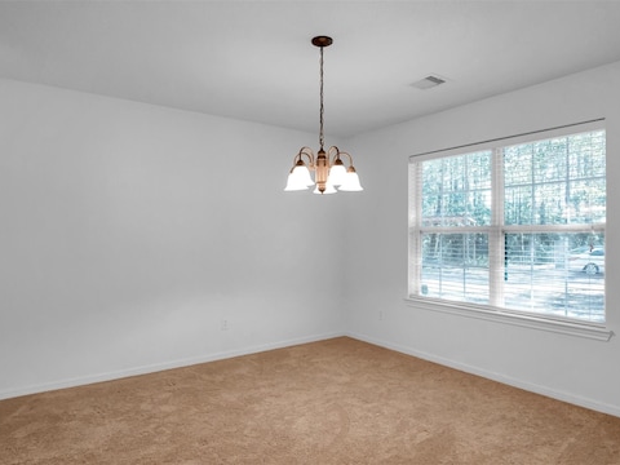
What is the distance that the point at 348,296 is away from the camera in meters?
5.85

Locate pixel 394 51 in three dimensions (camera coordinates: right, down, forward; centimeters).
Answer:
(59, -125, 315)

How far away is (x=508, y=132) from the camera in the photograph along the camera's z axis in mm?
3984

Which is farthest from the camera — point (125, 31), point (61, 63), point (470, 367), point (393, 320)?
point (393, 320)

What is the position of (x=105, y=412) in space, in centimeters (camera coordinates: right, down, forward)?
(-150, 133, 344)

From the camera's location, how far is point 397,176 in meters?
5.13

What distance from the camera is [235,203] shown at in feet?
16.4

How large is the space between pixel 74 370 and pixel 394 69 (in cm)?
368

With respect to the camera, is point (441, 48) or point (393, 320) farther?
point (393, 320)

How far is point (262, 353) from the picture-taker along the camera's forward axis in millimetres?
5070

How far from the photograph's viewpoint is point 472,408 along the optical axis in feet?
11.2

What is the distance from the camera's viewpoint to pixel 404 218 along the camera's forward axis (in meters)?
5.03

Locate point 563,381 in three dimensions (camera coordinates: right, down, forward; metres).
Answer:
(2.01, 1.18, 3.56)

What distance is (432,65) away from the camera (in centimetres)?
339

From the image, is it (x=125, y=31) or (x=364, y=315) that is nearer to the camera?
(x=125, y=31)

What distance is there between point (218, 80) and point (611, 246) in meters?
3.30

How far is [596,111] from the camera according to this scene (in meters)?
3.39

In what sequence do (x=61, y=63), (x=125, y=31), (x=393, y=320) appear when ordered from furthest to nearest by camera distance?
(x=393, y=320) > (x=61, y=63) > (x=125, y=31)

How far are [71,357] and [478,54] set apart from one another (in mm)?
4089

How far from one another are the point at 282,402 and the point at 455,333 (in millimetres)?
1883

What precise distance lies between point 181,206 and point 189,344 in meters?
1.39

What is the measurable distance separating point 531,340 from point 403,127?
101 inches

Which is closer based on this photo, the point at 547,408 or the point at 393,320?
the point at 547,408
